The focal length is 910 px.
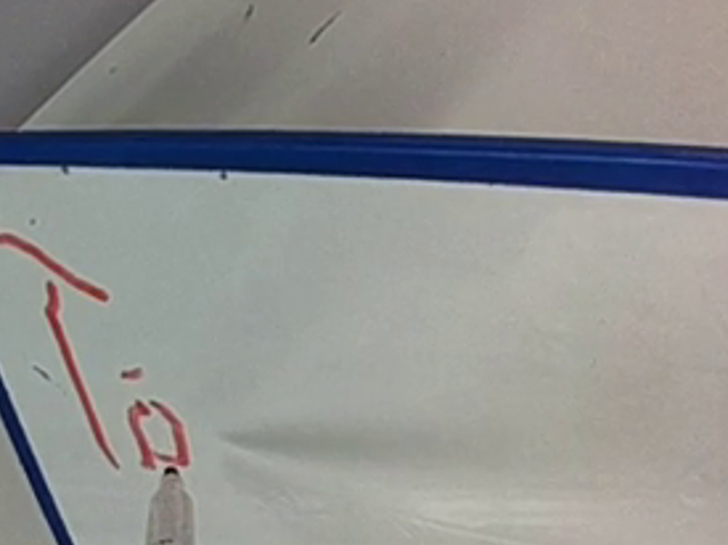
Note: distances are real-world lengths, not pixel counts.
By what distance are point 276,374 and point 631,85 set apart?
0.984ft

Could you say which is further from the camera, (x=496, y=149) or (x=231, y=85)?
(x=231, y=85)

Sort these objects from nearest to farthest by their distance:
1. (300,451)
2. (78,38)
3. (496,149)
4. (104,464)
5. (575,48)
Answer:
(496,149)
(300,451)
(104,464)
(575,48)
(78,38)

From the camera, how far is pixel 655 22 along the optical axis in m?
0.426

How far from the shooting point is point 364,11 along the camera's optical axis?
20.02 inches

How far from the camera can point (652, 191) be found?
0.372 feet

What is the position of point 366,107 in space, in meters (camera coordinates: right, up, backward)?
(0.002, 0.084, -0.463)

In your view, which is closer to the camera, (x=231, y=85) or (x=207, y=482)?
(x=207, y=482)

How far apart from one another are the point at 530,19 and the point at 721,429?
1.190 feet

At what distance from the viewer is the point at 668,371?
128 millimetres

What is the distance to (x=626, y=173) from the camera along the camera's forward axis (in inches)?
4.48

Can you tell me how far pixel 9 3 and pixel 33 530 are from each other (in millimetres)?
352

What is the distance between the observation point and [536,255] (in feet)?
0.416

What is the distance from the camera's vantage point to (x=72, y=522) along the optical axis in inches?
8.83

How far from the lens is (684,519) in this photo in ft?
0.464

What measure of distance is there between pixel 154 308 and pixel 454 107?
0.298m

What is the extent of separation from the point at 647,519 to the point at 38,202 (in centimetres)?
12.4

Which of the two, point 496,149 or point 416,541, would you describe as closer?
point 496,149

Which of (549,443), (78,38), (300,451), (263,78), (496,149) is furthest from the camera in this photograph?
(78,38)

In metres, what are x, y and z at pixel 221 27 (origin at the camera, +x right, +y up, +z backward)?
(-0.086, 0.153, -0.550)

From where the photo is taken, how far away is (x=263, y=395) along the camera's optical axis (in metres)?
0.168

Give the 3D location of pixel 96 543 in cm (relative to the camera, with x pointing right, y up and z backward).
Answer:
(-6.9, -7.2, -22.6)

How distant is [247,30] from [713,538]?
0.460 metres
